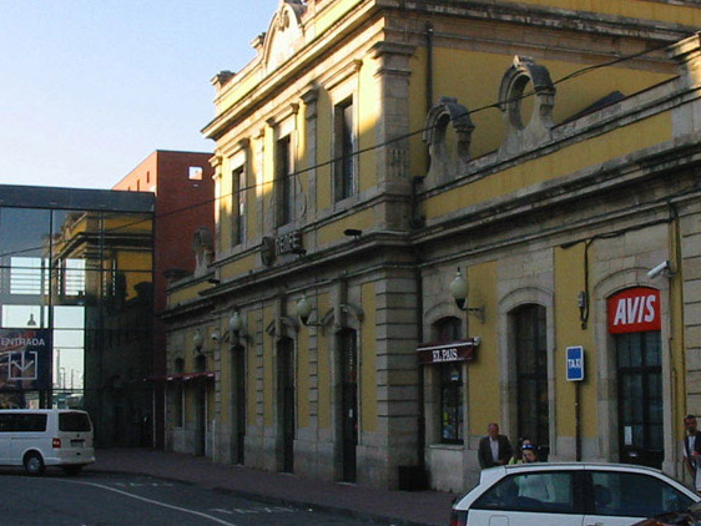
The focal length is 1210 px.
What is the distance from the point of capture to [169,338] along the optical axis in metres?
48.0

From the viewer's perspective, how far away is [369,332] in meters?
28.1

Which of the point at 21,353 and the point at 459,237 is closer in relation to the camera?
the point at 459,237

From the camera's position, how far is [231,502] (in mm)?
26099

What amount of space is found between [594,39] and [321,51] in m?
6.84

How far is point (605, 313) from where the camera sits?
65.5ft

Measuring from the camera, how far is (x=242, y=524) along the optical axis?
21.5 m

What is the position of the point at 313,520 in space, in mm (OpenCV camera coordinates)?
(-667, 4688, 21917)

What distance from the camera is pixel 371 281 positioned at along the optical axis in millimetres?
27907

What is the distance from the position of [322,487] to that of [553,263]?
9277 mm

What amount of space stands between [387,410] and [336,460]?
11.0ft

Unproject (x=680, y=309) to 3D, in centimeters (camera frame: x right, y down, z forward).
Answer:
(498, 70, 1795)

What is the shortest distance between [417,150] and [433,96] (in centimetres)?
129

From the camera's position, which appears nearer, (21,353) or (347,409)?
(347,409)

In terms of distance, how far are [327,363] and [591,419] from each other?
37.0ft

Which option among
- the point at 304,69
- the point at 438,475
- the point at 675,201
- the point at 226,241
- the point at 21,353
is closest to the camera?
the point at 675,201

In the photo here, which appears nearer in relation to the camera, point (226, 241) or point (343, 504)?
point (343, 504)

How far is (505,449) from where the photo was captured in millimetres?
18855

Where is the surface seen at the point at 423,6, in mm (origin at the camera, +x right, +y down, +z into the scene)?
(1662, -5810, 27446)

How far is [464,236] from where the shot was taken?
24.8 m

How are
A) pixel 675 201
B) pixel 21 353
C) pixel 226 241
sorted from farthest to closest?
1. pixel 21 353
2. pixel 226 241
3. pixel 675 201

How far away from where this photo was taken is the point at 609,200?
1974cm

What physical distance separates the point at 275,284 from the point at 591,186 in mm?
15715
